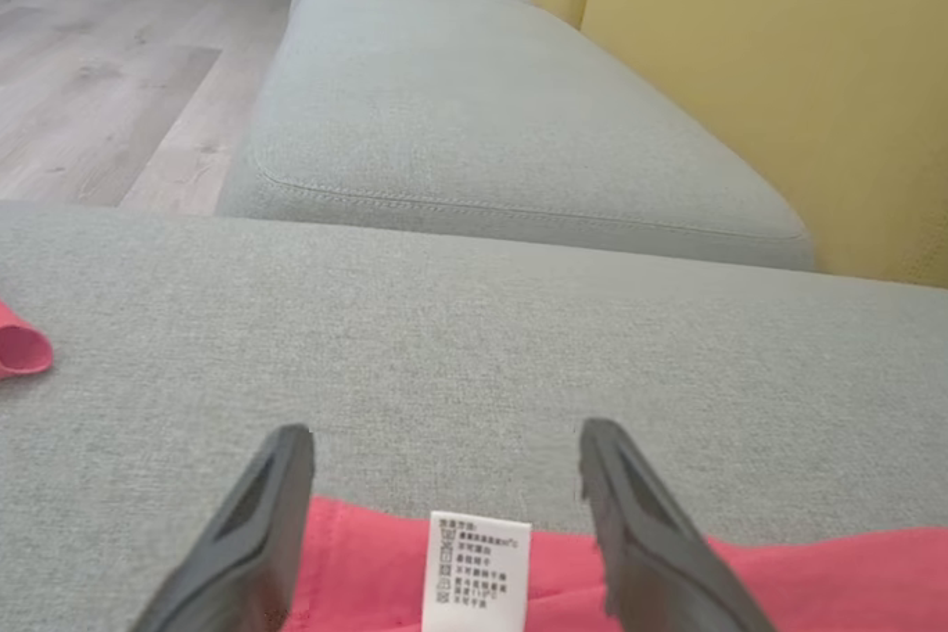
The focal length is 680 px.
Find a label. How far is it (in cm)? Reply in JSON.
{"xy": [476, 567], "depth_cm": 16.8}
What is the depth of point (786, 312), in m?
0.378
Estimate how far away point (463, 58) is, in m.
0.804
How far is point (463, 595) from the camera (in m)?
0.167
